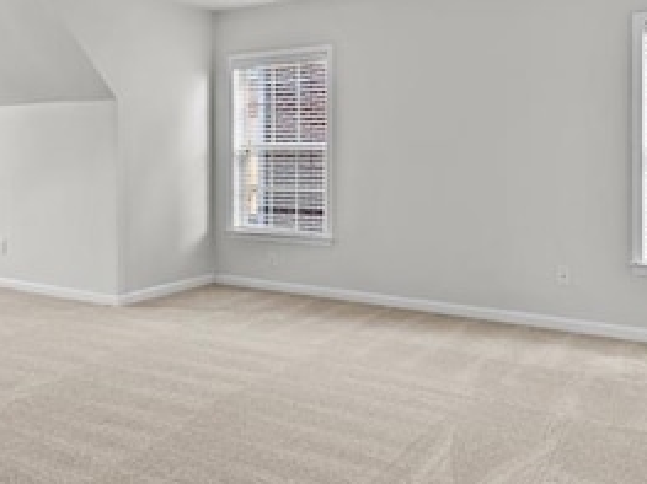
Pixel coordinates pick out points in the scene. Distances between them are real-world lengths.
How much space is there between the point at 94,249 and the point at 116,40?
1.81 metres

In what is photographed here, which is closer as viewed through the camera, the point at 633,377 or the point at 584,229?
the point at 633,377

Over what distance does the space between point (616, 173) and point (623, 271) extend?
0.68m

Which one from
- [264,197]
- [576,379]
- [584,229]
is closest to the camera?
[576,379]

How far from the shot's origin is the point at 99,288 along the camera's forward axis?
631 cm

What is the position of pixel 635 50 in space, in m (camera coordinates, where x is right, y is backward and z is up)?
(2.06, -5.27, 1.31)

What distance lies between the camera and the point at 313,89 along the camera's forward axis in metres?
6.54

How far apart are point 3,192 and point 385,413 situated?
182 inches

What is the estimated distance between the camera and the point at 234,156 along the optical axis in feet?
23.0

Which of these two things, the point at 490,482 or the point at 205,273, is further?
the point at 205,273

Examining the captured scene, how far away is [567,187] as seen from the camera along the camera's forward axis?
5.62 meters

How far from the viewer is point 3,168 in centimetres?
683

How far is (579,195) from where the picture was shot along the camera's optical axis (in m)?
5.59

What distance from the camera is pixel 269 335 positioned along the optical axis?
5427mm

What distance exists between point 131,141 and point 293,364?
2.60 meters

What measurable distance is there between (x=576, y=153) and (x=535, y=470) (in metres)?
2.83

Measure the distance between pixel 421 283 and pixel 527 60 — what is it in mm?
1915

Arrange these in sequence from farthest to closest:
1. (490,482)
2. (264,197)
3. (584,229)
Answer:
(264,197) > (584,229) > (490,482)

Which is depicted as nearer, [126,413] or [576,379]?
[126,413]

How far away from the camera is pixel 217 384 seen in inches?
170

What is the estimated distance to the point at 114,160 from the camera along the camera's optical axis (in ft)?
20.1

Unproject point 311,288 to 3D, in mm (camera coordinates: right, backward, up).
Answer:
(-145, -6777, -396)

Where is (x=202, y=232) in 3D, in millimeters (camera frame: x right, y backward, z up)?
(-1180, -7100, 103)
